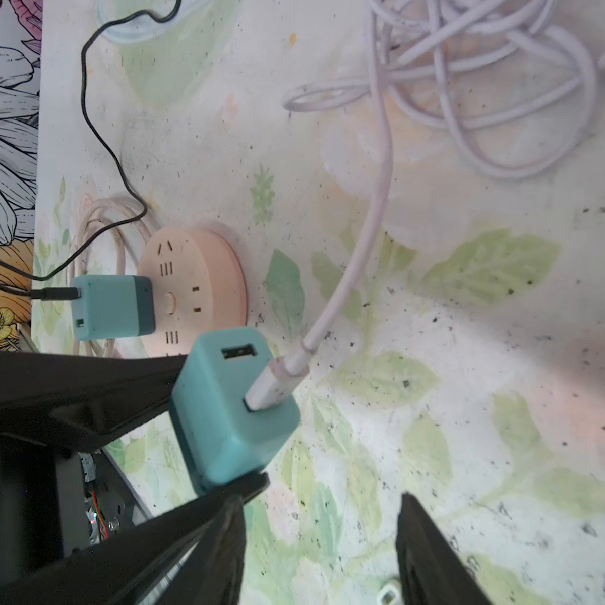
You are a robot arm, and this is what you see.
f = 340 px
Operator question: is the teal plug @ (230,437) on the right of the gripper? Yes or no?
no

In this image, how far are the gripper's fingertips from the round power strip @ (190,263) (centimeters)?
about 17.6 cm

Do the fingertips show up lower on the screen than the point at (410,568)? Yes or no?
no

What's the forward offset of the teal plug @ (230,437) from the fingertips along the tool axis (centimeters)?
about 1.0 cm

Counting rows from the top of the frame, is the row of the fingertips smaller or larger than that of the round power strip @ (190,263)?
larger

